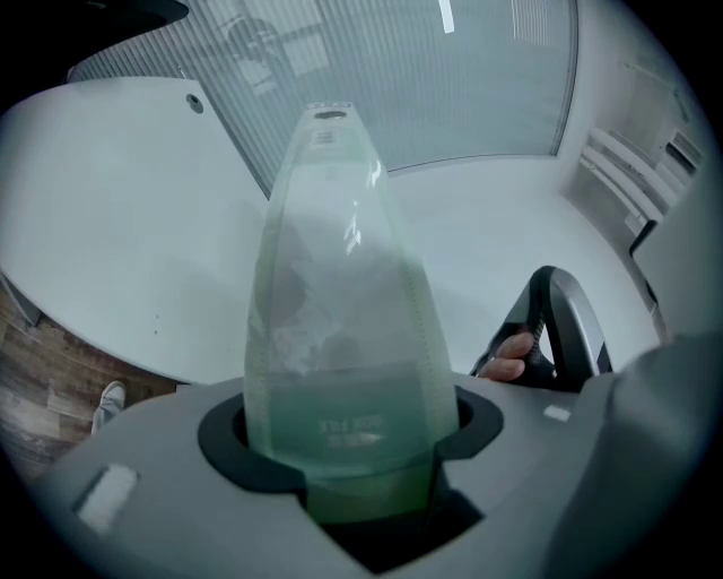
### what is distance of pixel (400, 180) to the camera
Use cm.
Its depth is about 63.4 cm.

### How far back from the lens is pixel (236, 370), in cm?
It's roughly 24.4 cm from the lens.

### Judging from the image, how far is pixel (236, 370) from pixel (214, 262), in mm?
208 mm

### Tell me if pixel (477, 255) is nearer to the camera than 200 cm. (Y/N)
Y

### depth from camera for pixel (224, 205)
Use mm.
It's 328 mm away.

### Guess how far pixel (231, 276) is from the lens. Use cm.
I'd say 31.0 cm.

